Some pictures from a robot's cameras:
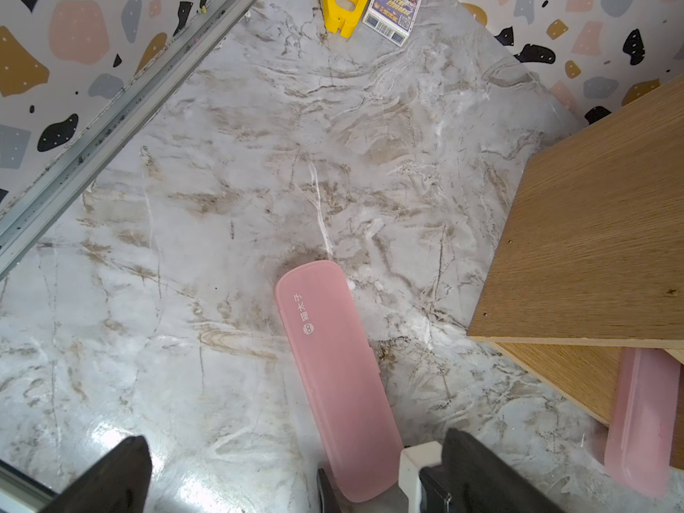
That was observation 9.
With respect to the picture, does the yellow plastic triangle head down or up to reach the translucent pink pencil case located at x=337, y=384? down
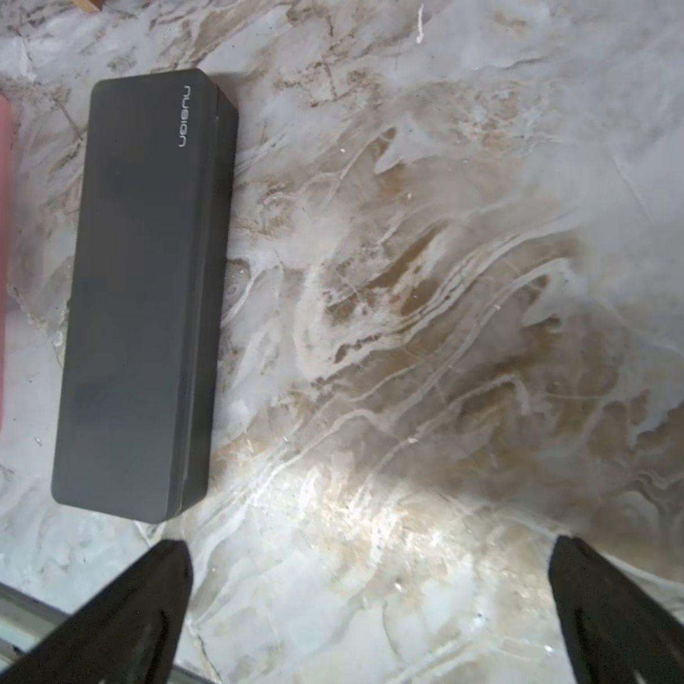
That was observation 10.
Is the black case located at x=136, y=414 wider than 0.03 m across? yes
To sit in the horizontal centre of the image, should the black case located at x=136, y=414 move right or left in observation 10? right
